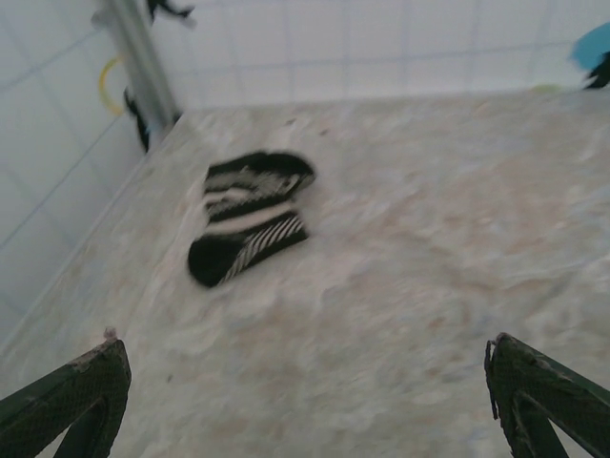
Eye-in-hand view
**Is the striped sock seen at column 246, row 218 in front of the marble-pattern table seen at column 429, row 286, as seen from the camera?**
No.

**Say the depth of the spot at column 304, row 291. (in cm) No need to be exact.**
~27 centimeters.

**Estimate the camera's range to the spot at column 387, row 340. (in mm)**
~238 millimeters.

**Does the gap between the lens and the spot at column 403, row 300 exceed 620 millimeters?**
No.

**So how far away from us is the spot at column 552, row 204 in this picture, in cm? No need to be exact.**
~30 centimeters.

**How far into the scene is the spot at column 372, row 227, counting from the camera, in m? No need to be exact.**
~0.31 meters.

